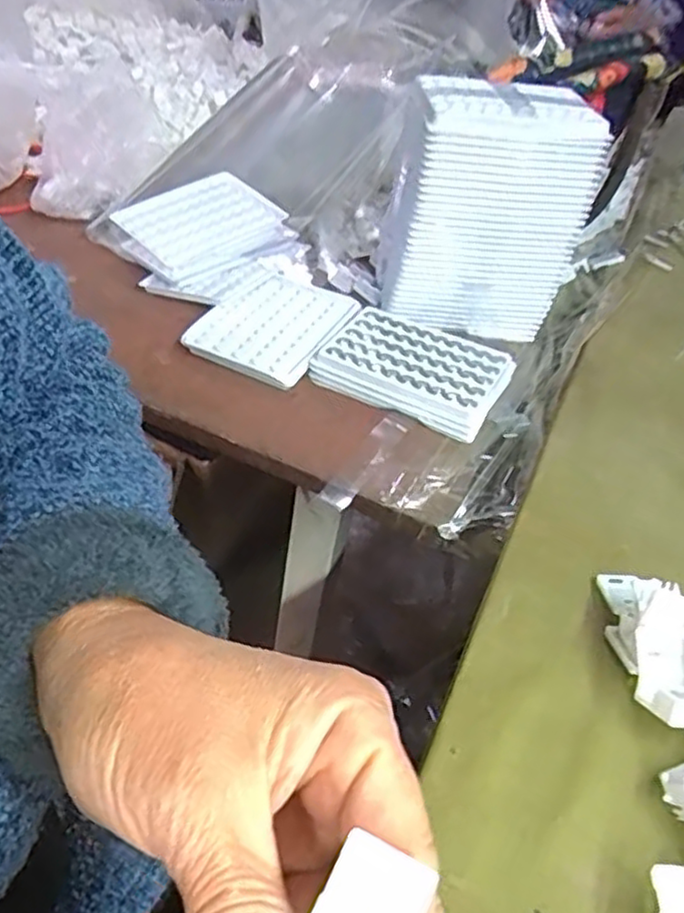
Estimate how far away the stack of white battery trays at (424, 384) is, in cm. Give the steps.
Endpoints: (332, 338), (495, 402)
Physical size ≈ 12.8 cm
Size in pixels = √((495 - 332)² + (402 - 338)²) = 175 px
Focal length ≈ 700 px
Depth = focal length · physical size / size in pixels = 700 · 12.8 / 175 = 51.2 cm
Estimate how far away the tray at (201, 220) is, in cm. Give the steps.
Endpoints: (145, 264), (284, 211)
Physical size ≈ 13.0 cm
Size in pixels = √((284 - 145)² + (264 - 211)²) = 149 px
Depth = focal length · physical size / size in pixels = 700 · 13.0 / 149 = 61.1 cm
